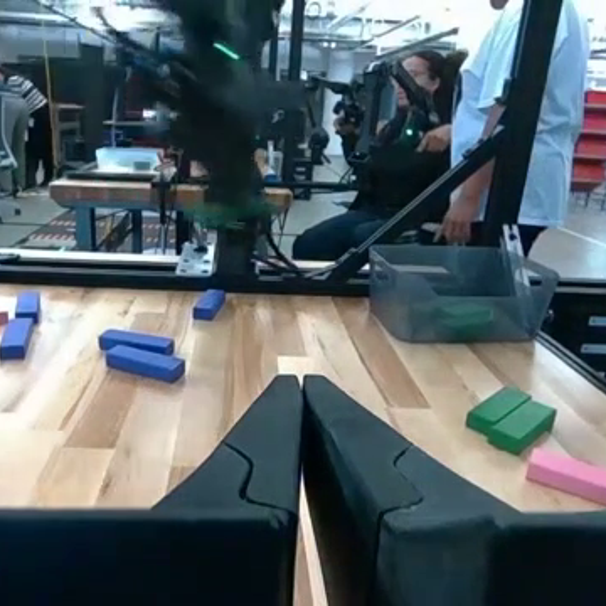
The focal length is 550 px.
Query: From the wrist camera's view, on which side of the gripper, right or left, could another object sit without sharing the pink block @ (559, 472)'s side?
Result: left
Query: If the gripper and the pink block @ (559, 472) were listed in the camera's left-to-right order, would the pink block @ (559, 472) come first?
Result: no
